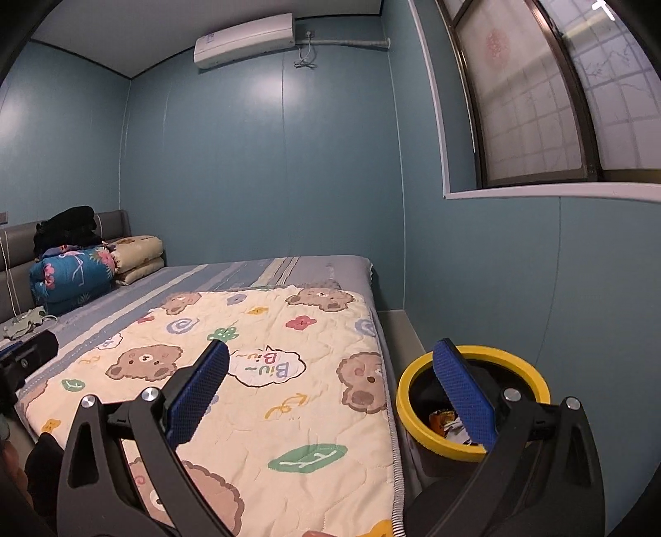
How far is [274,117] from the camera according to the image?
1682 millimetres

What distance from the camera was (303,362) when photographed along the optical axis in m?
0.51

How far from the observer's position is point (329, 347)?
0.56 m

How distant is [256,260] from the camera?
6.262ft

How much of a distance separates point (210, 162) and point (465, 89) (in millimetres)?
1866

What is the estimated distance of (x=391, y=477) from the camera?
0.22 m

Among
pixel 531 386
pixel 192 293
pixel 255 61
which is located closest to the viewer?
pixel 531 386

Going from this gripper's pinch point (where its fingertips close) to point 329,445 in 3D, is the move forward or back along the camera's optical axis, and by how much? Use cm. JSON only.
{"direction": "forward", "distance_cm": 16.1}

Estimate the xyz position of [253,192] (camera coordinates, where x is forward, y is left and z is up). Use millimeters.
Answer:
(1829, 602, 580)

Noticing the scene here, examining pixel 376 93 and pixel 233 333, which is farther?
pixel 376 93

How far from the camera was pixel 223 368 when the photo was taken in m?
0.10

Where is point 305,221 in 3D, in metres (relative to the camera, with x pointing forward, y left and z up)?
(1.856, 0.195, 0.349)

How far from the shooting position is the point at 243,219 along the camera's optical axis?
6.173 ft

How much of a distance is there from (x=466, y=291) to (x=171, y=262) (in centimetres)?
228.3

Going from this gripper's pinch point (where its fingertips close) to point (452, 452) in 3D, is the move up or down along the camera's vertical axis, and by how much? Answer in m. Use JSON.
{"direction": "down", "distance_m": 0.191}

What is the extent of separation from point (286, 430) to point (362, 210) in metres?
1.66

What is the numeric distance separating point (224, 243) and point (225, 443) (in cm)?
185.4

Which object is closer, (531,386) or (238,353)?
(531,386)

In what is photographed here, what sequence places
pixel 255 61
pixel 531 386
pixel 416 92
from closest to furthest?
pixel 531 386, pixel 416 92, pixel 255 61

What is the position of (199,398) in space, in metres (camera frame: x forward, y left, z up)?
(0.081, 0.052, -0.052)

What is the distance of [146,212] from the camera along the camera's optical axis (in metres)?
1.91

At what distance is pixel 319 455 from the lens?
273mm

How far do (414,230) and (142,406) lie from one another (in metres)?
1.64

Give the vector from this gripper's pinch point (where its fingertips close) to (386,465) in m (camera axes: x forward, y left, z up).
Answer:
(0.114, -0.067, -0.210)

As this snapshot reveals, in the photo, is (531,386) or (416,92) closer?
(531,386)

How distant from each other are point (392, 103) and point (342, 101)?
1.248 feet

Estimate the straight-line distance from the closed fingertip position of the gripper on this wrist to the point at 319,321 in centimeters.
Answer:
57.6
